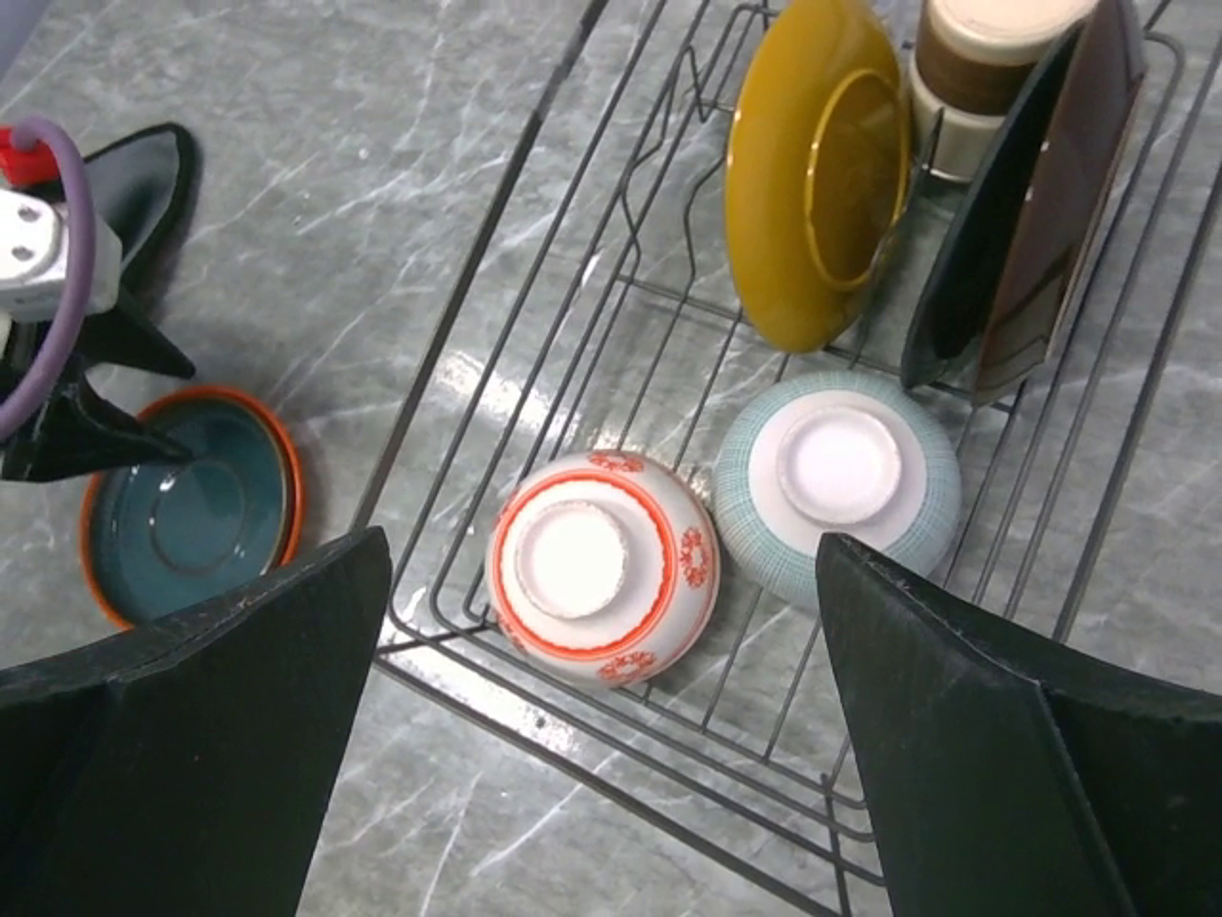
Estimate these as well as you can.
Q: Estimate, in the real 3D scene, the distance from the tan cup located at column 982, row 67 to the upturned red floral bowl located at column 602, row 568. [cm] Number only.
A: 25.4
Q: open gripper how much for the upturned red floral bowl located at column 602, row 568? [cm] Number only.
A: 10.5
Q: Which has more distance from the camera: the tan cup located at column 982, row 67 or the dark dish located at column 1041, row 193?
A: tan cup
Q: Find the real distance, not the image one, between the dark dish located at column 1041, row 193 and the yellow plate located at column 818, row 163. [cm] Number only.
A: 8.6
